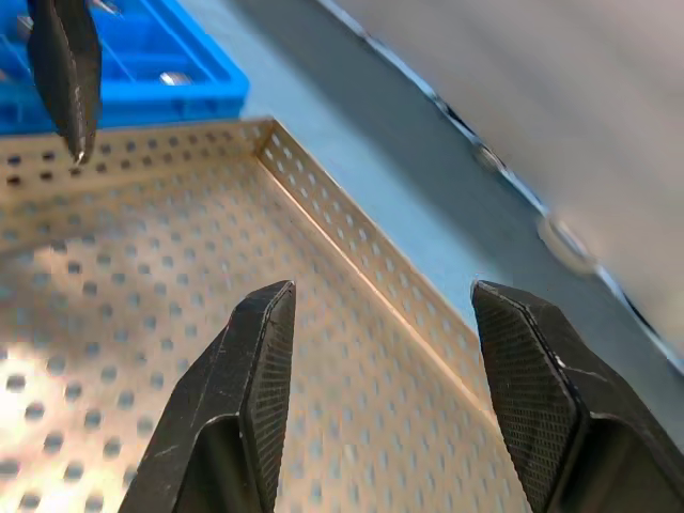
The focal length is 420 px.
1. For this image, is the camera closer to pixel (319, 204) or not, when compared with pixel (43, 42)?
no
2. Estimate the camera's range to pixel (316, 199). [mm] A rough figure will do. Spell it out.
three hundred twenty millimetres
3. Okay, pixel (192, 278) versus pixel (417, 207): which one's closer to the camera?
pixel (192, 278)
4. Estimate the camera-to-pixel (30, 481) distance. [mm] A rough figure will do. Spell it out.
one hundred fifty millimetres
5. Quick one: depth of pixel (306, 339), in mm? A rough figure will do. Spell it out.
two hundred fifty-five millimetres
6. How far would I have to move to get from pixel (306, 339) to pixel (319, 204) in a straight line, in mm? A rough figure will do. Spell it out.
one hundred eleven millimetres
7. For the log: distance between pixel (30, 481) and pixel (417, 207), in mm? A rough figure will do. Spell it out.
three hundred sixty-three millimetres
